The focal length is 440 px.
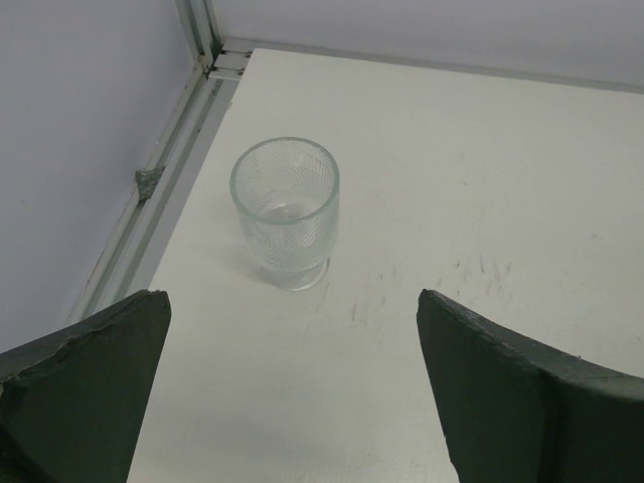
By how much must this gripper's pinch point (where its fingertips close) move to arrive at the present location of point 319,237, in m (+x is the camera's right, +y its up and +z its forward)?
(0.009, 0.021, 0.133)

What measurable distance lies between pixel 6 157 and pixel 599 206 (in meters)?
0.465

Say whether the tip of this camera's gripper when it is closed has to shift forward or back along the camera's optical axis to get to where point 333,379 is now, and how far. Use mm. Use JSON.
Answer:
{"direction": "forward", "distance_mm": 168}

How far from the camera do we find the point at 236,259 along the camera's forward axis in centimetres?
36.7

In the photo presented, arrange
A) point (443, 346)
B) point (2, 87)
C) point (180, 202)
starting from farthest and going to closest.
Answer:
point (180, 202) → point (2, 87) → point (443, 346)

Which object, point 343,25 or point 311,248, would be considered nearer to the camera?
point 311,248

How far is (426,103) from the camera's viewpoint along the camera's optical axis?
1.455ft

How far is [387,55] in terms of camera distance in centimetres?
49.4

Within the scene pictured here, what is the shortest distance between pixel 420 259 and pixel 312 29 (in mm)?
292

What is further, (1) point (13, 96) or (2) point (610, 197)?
(2) point (610, 197)

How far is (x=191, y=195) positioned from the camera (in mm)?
401

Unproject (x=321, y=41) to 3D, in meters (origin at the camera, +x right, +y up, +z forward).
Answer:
(-0.001, 0.229, 0.500)

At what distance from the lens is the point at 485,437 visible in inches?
3.89

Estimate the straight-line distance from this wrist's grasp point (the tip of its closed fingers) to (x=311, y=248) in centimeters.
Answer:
13.7

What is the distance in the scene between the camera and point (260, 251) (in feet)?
0.958

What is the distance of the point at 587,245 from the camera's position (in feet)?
1.203

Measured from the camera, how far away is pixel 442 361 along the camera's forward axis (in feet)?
0.414

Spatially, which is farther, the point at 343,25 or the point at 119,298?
the point at 343,25

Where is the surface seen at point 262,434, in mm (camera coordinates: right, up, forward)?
(-42, -133, 299)

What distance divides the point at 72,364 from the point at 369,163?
0.352 meters

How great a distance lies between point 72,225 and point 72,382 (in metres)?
0.331

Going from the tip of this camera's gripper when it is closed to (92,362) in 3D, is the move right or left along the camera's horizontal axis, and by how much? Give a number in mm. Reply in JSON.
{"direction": "left", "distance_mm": 40}

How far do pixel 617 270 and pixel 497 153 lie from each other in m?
0.138

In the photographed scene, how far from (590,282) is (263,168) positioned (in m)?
0.267

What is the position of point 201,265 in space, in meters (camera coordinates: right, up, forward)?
(-0.102, -0.020, 0.364)

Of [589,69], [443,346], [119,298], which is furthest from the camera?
[589,69]

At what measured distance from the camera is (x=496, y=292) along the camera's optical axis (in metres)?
0.348
